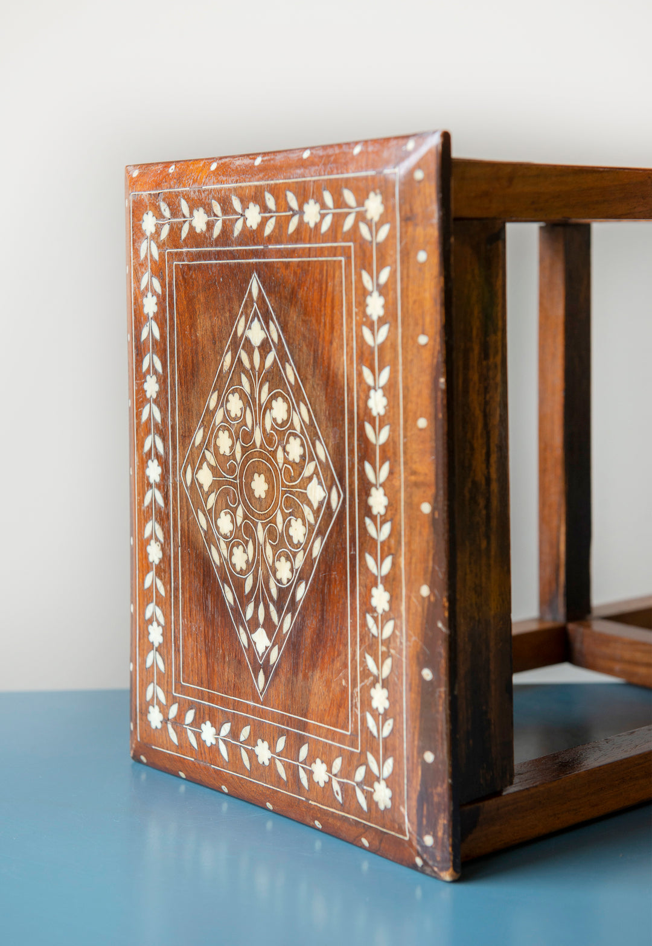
the diamond inlay medallion longest dimension (mm) ... 255
